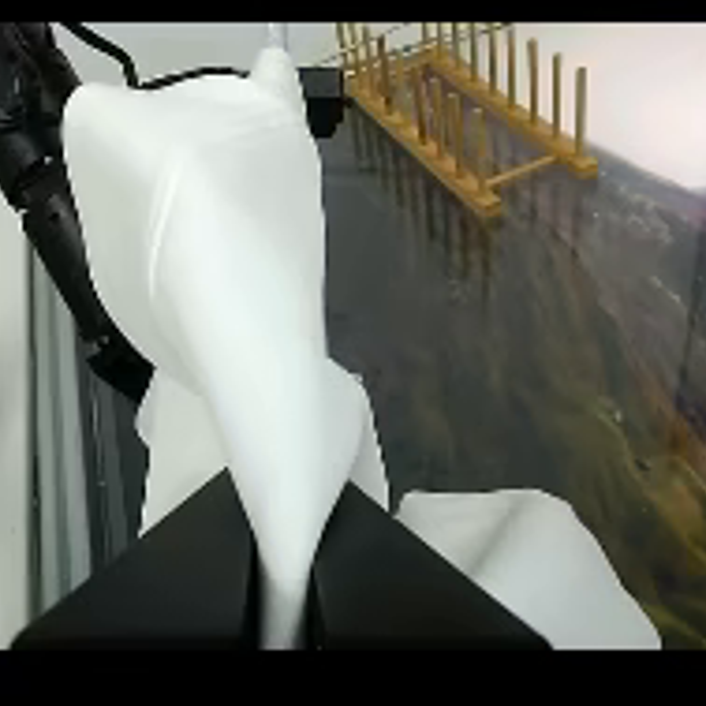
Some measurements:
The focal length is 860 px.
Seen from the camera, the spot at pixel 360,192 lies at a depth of 36 inches.
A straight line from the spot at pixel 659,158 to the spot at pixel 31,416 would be 26 inches long.
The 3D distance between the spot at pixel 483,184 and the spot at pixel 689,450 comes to 15 inches.
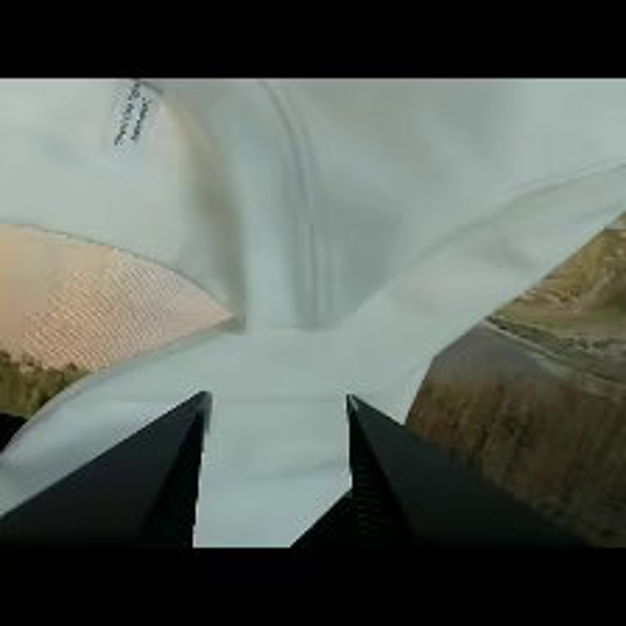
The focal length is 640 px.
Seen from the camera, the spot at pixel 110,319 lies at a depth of 10 inches.
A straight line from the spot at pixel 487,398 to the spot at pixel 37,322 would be 8 inches long.
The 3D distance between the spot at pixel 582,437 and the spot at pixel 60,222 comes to 10 inches.
